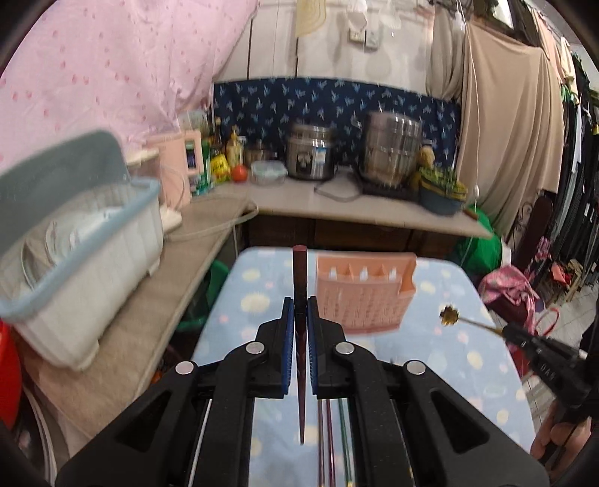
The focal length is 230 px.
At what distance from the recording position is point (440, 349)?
1.218 feet

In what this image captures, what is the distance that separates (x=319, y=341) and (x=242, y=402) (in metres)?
0.04

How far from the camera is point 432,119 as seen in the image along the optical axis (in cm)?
102.8

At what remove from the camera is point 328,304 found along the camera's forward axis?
1.252 feet

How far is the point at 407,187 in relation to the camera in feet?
3.19

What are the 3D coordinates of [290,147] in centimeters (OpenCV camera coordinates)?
(-4.4, -43.8, 99.1)

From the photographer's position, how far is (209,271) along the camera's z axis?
78.7 cm

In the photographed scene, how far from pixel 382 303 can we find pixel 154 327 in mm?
400

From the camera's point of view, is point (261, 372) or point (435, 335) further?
point (435, 335)

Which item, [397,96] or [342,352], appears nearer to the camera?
[342,352]

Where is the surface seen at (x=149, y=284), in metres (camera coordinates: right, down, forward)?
(-0.313, 0.086, 0.399)

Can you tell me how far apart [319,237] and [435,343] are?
65.2 centimetres

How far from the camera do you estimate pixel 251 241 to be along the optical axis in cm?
100.4

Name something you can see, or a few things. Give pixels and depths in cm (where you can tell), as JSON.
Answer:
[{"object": "dark red chopstick", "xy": [300, 270], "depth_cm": 11.2}, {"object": "spoon", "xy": [451, 315], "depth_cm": 25.3}, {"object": "pink utensil basket", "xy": [365, 296], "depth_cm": 36.5}, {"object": "white dish rack", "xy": [75, 259]}]

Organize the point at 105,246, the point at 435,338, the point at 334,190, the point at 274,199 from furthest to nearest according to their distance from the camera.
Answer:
the point at 334,190 > the point at 274,199 > the point at 435,338 > the point at 105,246

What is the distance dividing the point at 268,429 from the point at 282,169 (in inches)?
37.06

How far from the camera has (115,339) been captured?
0.903 ft

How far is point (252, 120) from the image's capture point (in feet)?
3.85
